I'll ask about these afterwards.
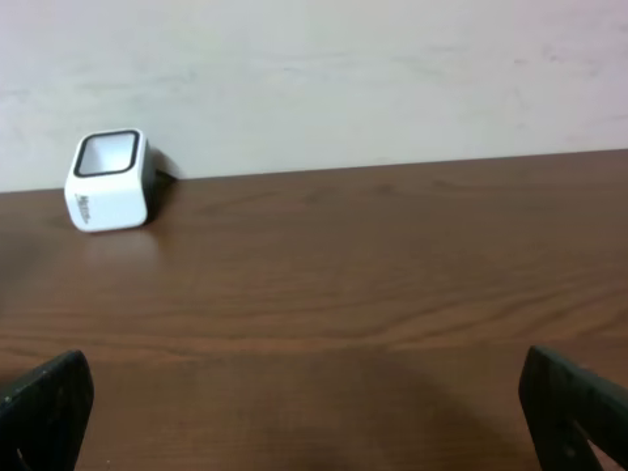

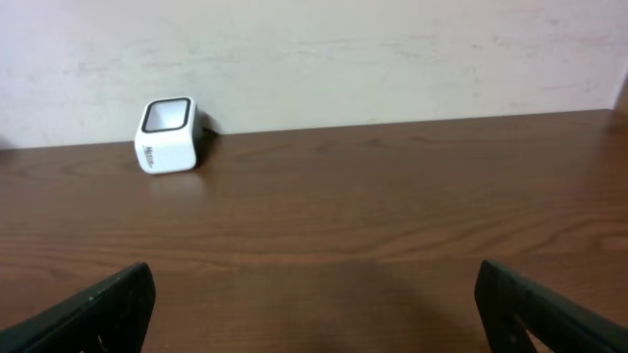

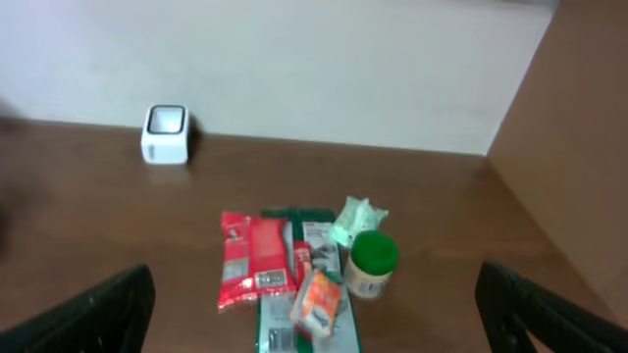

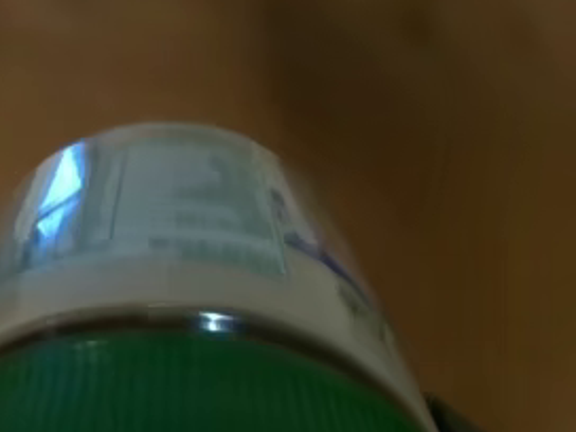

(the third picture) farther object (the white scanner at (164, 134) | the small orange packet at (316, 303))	The white scanner
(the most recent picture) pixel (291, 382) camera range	71 mm
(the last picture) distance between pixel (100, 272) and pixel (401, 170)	400 mm
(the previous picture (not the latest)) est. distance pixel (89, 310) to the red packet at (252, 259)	425 mm
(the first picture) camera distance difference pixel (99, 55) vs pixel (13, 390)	446 mm
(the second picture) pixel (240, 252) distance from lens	340 mm
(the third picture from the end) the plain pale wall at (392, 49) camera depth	527 mm
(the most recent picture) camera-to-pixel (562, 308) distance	479 mm
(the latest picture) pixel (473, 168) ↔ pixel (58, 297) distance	432 mm
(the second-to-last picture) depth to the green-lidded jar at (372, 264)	446 mm
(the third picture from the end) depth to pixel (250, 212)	399 mm
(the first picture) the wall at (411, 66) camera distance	530 mm
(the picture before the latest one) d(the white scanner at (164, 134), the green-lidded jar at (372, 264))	490 mm
